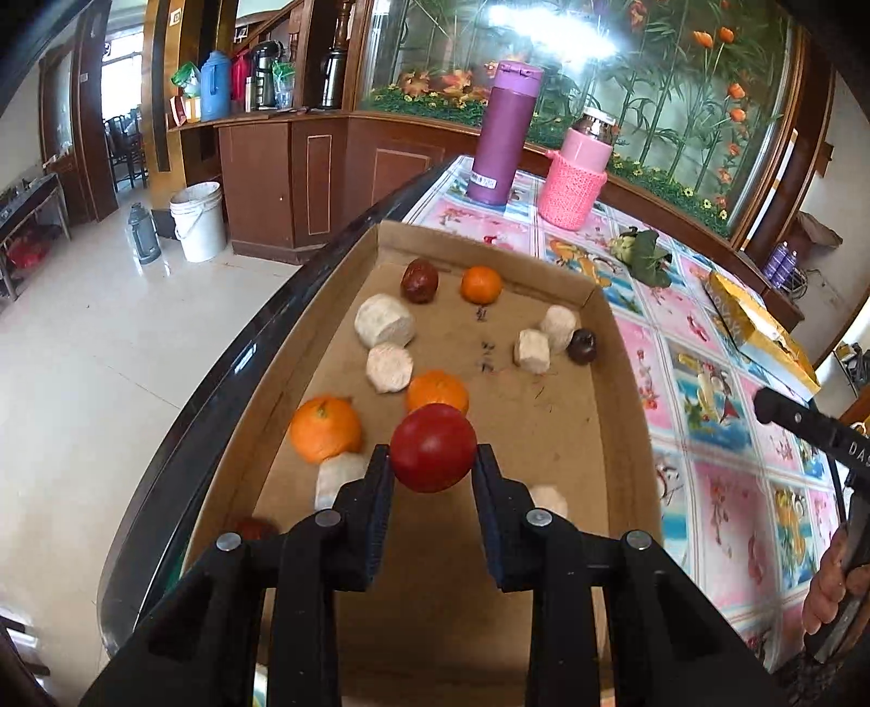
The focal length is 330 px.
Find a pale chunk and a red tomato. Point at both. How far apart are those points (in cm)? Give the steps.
Pale chunk: at (381, 320), depth: about 19.5 cm
Red tomato: at (433, 445), depth: about 10.4 cm
Gap across the image: about 6.0 cm
Depth gap = 19.5 - 10.4 = 9.1 cm
Total distance = sqrt(gap across the image^2 + depth gap^2) = sqrt(6.0^2 + 9.1^2) = 10.9 cm
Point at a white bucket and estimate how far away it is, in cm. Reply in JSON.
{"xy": [197, 214], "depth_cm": 121.9}
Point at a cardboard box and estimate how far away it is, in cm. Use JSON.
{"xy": [433, 634], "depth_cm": 11.5}
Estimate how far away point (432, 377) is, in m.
0.18
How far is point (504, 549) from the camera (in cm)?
6.9
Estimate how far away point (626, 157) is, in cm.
99.4
